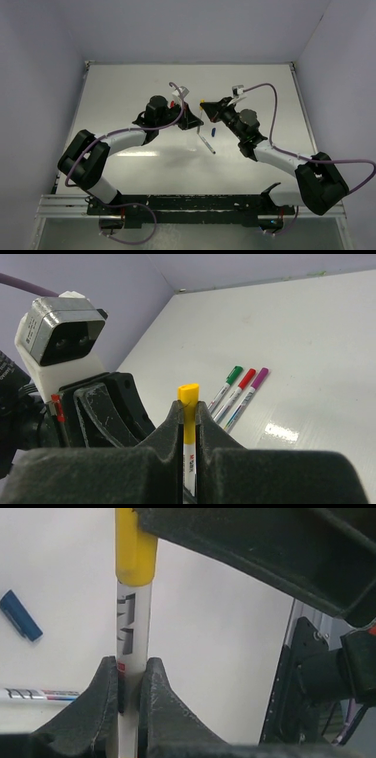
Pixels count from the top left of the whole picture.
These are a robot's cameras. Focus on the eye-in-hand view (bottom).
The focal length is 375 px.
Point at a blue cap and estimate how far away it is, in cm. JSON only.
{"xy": [19, 615], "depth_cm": 27.6}
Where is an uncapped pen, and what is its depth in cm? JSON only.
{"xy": [6, 694], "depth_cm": 25.6}
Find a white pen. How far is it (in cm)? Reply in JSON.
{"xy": [130, 621], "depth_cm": 10.8}
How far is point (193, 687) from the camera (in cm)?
37.7
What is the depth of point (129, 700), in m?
0.118
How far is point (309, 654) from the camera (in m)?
0.525
